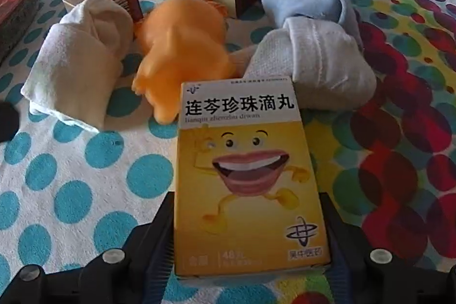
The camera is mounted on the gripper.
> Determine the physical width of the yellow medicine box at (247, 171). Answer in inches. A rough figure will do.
2 in
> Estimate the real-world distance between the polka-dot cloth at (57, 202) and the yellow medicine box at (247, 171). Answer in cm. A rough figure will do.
11 cm
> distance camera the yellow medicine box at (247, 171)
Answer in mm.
105 mm
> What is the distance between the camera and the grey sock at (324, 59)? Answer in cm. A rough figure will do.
13 cm
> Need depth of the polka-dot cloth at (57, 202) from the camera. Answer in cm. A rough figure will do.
13 cm
